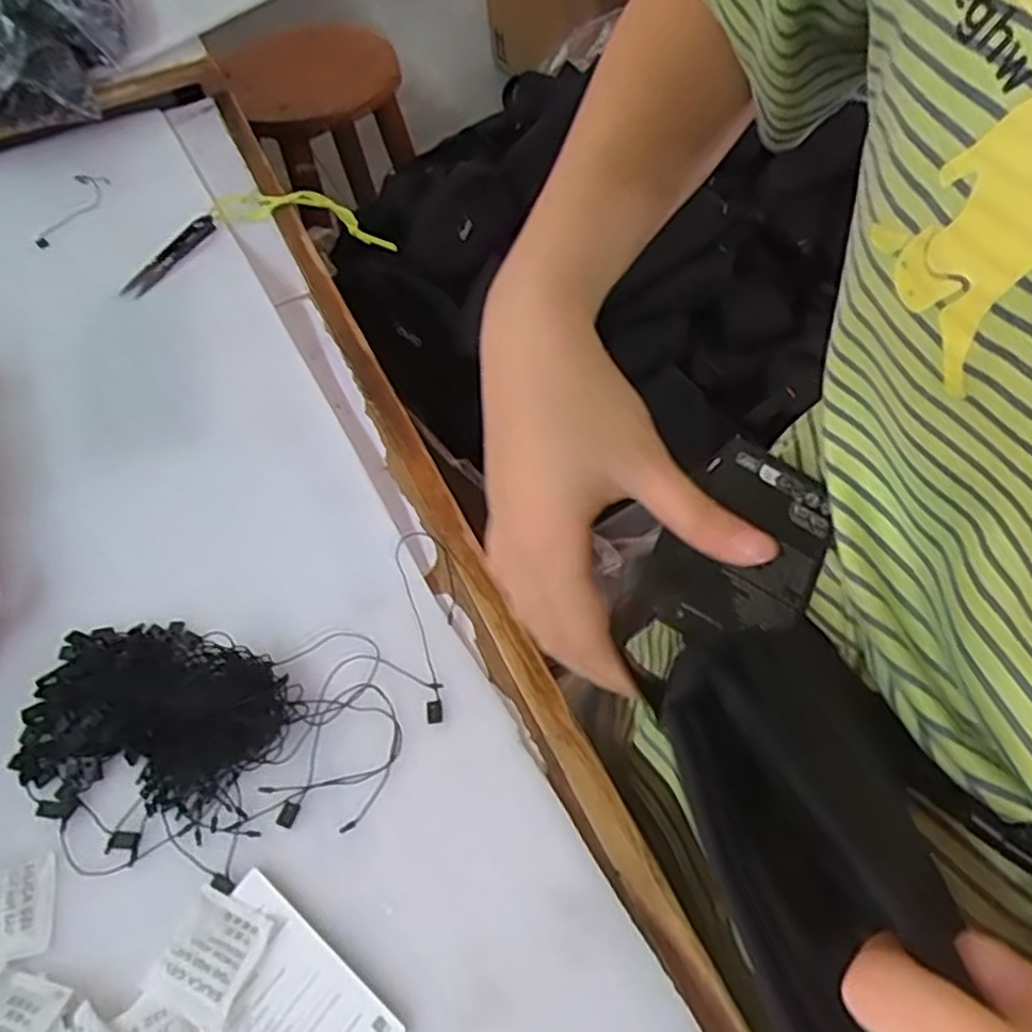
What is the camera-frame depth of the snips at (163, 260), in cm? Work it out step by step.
Edge pixels: (123, 296), (213, 215)
Physical size parallel to the image plane ~ 8.9 cm
Apparent size = sqrt((213 - 123)**2 + (296 - 215)**2) = 121 px
Focal length ~ 770 px
Depth = focal length * physical size / apparent size = 770 * 8.9 / 121 = 56.6 cm
